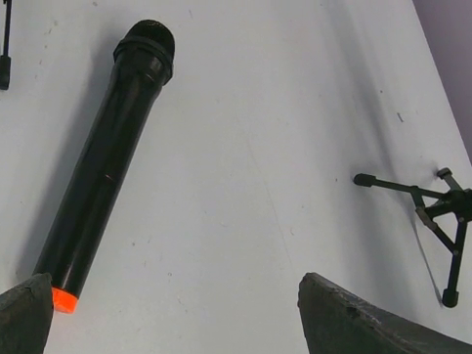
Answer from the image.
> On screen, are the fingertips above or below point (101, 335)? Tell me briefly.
The fingertips appear above point (101, 335) in the picture.
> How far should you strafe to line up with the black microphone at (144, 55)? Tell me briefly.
2.6 cm left to line up with the black microphone at (144, 55).
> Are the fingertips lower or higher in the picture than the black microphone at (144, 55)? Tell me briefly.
The fingertips are lower in the picture.
